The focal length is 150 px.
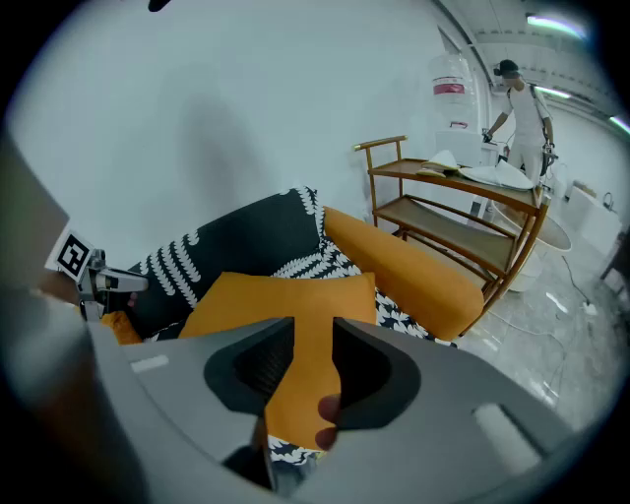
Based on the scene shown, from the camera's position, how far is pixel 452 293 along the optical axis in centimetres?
22.1

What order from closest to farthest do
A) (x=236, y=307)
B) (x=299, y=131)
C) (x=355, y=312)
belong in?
1. (x=355, y=312)
2. (x=236, y=307)
3. (x=299, y=131)

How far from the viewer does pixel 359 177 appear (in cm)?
71.0

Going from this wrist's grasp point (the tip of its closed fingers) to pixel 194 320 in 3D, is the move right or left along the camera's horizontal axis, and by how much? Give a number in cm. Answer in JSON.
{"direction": "left", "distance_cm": 32.0}

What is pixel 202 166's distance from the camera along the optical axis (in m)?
0.396

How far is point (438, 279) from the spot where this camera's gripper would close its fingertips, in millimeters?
294

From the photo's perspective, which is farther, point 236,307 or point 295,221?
point 295,221

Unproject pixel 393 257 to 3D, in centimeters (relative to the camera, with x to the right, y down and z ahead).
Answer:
(18.7, 2.4, 34.1)

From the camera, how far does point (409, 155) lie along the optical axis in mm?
747

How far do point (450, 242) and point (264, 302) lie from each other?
0.632 meters

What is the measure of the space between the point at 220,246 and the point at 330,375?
1.668 feet

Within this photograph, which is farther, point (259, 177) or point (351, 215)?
point (351, 215)

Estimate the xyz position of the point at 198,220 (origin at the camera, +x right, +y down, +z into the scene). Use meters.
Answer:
(-0.437, -0.102, 0.463)

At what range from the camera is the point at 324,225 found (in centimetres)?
58.8

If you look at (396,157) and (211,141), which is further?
(396,157)

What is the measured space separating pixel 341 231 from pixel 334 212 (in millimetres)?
112

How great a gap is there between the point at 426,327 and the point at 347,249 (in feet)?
1.047

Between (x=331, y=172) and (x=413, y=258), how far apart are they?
51.0 centimetres

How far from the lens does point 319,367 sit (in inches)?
8.64

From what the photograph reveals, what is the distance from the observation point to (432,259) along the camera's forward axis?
0.943ft

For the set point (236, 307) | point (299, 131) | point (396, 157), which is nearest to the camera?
point (236, 307)

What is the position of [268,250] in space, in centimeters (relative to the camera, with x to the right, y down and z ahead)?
(-18.3, 1.1, 55.0)

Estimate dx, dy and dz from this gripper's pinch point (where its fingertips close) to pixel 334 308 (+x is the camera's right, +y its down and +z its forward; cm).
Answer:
(4.4, 7.5, 19.1)

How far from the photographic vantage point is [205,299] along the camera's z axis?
0.364 metres

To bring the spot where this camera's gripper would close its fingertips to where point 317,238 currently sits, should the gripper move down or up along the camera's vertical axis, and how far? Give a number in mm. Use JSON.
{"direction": "up", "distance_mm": 90}

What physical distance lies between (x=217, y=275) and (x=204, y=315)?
197 millimetres

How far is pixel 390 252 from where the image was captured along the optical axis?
35.1 centimetres
